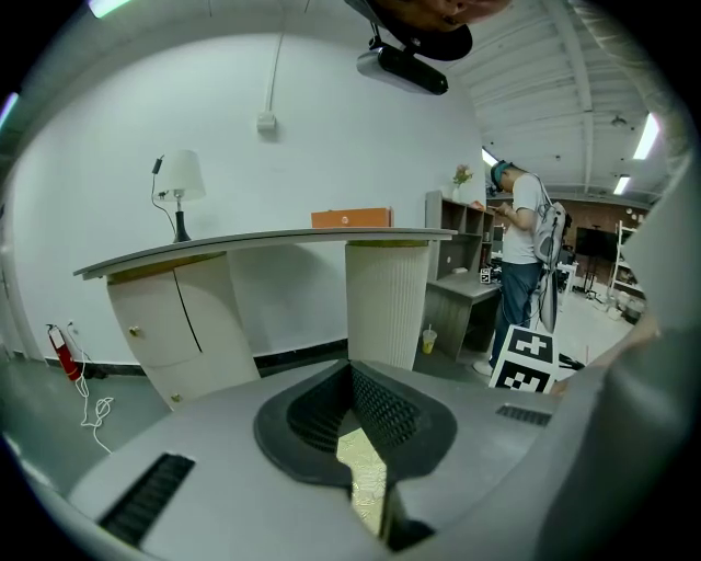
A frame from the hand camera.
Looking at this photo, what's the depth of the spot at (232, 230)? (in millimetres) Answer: 671 millimetres
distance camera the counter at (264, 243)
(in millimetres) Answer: 284 millimetres
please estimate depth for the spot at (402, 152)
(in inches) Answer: 33.7 inches
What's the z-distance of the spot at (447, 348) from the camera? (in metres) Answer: 0.977 metres
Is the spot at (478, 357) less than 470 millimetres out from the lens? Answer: No
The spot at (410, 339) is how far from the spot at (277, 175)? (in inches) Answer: 35.4 inches
